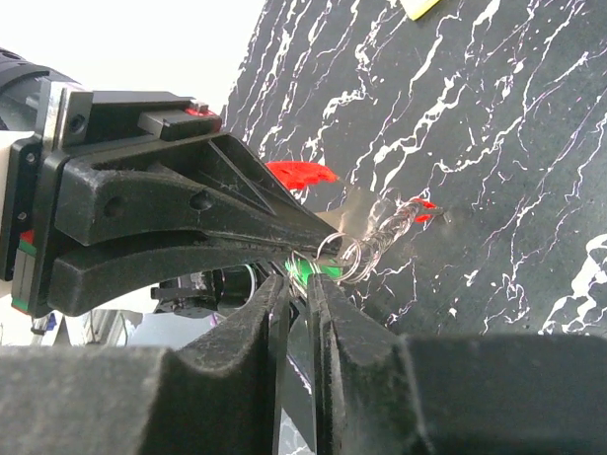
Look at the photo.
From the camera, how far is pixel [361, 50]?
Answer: 0.457 meters
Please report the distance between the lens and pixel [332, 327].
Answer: 0.091 meters
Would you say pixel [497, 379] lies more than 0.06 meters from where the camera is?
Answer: Nope
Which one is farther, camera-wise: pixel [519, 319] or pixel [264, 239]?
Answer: Pixel [519, 319]
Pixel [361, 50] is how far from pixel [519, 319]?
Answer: 0.337 meters
